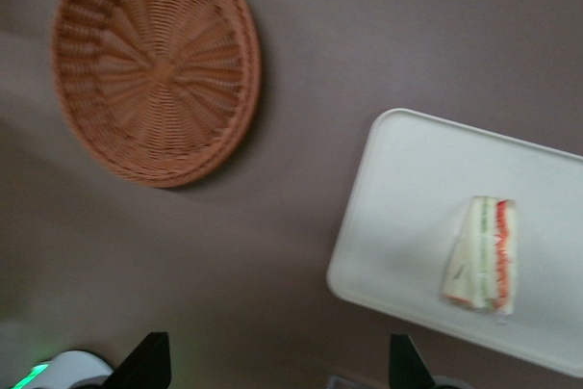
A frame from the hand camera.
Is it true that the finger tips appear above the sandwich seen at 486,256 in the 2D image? no
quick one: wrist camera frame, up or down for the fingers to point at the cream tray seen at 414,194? up
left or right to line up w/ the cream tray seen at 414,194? right
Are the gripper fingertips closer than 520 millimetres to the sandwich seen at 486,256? yes
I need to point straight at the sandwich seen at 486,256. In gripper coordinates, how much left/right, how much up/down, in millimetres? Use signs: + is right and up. 235, -47
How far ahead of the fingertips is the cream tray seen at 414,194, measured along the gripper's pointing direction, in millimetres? 326
